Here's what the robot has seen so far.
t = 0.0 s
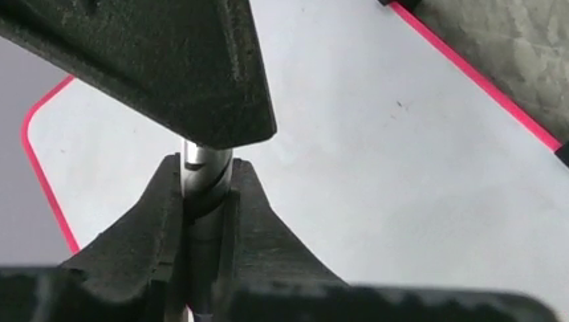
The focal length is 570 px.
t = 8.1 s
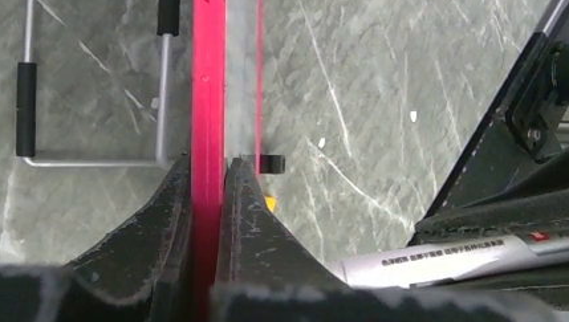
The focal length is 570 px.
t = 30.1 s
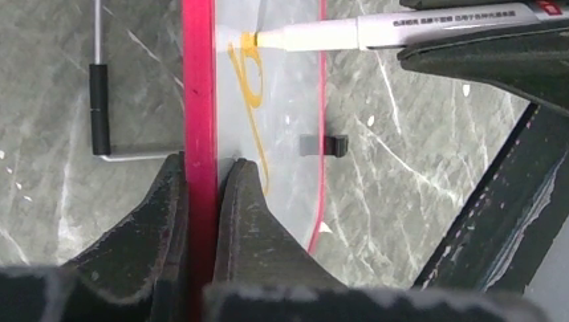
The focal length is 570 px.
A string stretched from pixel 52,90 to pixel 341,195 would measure 0.225 meters.
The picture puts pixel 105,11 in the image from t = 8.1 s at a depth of 0.337 meters.
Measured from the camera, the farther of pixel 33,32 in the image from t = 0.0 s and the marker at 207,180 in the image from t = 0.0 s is the marker at 207,180 in the image from t = 0.0 s.
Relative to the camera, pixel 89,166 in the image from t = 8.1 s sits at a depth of 0.340 meters.
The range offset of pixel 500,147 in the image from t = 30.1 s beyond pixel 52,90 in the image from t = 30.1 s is 0.219 meters.
